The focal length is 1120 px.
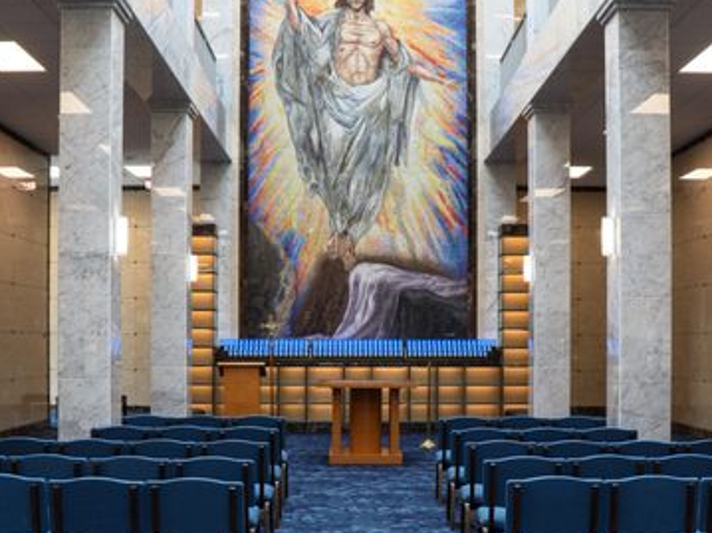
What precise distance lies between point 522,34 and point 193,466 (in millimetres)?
12089

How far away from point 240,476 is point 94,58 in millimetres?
5621

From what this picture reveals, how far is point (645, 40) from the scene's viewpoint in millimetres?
11698

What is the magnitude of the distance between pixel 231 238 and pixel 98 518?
15.2m

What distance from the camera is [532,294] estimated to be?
16.6 metres

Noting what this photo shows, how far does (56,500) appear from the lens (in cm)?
671

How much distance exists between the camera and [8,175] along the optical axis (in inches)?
824

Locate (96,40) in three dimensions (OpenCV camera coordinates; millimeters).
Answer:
(-2710, -2358, 11723)

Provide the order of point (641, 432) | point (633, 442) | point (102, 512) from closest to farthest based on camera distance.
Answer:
point (102, 512), point (633, 442), point (641, 432)

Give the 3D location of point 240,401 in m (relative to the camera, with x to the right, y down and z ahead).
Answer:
(-2.01, 2.35, 19.43)

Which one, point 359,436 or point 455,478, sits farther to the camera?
point 359,436

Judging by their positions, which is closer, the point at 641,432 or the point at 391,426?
the point at 641,432

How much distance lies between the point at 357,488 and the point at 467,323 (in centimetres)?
907

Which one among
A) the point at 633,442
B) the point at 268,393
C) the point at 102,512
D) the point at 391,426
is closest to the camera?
the point at 102,512

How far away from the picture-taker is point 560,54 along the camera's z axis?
14328 millimetres

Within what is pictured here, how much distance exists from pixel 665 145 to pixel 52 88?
1000cm

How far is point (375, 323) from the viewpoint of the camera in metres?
21.8

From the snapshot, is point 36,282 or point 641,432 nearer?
point 641,432

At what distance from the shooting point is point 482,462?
27.7 ft

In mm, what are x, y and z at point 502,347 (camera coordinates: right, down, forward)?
(2811, 1558, 21303)

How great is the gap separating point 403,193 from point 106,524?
1567 centimetres

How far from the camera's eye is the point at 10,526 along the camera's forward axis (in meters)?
6.92

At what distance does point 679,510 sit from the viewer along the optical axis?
684 centimetres
